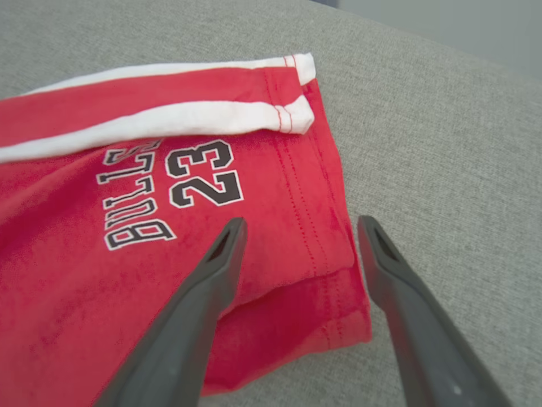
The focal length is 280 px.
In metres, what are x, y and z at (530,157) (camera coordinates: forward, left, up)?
(0.143, -0.146, 0.026)

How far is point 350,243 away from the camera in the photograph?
12.6 cm

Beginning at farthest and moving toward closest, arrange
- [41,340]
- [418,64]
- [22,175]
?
[418,64] → [22,175] → [41,340]

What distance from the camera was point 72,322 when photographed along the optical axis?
114 millimetres

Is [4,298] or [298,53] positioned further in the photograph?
[298,53]

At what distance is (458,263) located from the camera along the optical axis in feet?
0.40

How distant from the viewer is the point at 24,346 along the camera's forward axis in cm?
11.0

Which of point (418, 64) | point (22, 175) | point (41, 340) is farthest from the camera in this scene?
point (418, 64)

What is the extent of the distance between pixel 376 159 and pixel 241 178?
71mm

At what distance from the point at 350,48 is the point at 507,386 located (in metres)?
0.20

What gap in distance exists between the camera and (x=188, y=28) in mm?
183

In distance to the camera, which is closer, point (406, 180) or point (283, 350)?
point (283, 350)

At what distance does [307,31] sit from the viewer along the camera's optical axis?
18.4cm

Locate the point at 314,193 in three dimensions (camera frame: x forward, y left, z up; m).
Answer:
(0.133, -0.021, 0.005)

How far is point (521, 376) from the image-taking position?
10.7cm

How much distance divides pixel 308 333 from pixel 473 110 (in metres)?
0.16

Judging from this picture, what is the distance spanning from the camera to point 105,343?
0.11 m

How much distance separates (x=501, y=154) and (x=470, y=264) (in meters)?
0.07

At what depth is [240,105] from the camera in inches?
5.35

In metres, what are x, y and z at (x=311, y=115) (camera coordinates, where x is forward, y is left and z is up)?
(0.138, -0.021, 0.044)

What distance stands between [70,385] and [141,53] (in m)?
0.17

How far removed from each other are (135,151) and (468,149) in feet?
0.57
